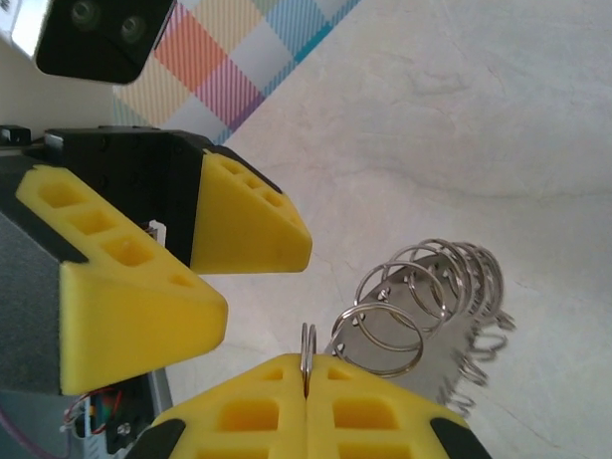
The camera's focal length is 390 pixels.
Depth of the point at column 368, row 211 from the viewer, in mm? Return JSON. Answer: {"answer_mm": 403}
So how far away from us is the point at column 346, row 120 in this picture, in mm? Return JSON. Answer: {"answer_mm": 501}
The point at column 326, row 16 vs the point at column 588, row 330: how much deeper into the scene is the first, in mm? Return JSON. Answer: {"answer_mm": 450}
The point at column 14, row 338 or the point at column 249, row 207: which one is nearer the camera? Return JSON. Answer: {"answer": "point at column 14, row 338"}
